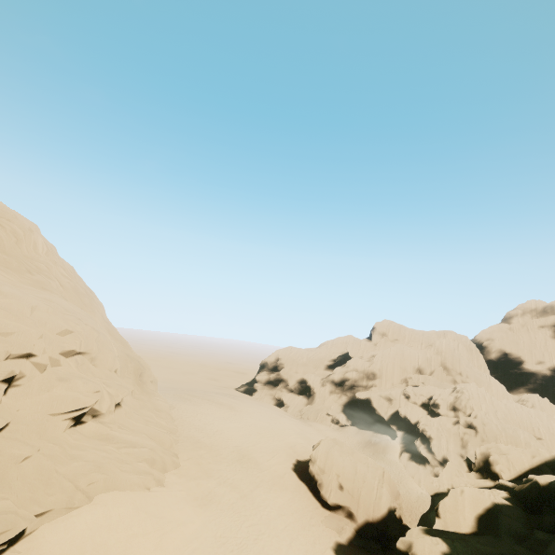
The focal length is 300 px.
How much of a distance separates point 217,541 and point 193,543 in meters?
1.79

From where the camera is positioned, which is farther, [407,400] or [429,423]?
[407,400]

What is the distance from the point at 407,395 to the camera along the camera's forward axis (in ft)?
193

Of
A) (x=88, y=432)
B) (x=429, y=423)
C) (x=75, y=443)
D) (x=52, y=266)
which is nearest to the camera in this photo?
(x=75, y=443)

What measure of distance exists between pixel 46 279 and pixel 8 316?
30.0 feet

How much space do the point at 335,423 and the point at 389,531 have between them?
129 ft

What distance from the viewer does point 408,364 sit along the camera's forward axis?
6906 cm

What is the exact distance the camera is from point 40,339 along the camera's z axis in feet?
55.8

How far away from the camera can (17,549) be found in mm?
13342

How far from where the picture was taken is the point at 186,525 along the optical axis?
68.6ft

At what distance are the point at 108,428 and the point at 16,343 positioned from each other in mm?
9793

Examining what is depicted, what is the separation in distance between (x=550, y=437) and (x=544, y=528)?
2316 inches

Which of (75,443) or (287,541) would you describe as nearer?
(75,443)

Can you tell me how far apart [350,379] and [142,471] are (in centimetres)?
5818

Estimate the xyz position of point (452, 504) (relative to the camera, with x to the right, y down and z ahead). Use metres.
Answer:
(6.36, 8.20, 10.91)

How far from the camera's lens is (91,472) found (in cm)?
1782

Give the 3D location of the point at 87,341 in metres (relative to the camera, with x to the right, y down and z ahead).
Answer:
(-13.17, 4.47, 20.97)

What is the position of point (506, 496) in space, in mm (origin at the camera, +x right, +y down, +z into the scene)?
(8644, 8248, 11316)

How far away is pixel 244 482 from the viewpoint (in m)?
27.6

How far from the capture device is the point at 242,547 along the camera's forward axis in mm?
21074

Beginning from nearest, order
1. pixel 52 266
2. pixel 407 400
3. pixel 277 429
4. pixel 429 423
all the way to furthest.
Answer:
pixel 52 266
pixel 277 429
pixel 429 423
pixel 407 400

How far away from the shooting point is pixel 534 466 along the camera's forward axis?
2102 centimetres

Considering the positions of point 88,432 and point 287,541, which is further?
point 287,541
